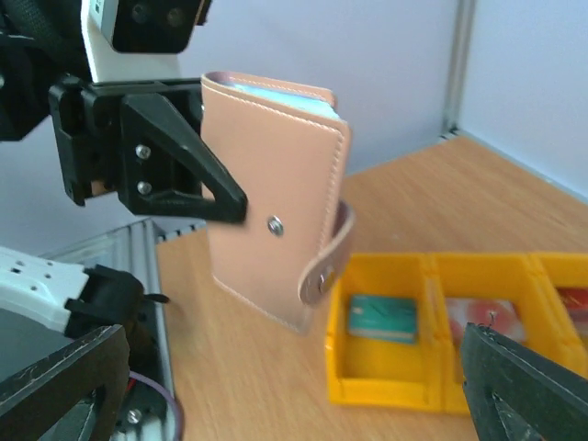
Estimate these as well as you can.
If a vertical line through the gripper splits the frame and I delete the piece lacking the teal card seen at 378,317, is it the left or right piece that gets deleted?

left

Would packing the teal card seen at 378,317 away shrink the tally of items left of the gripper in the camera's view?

no

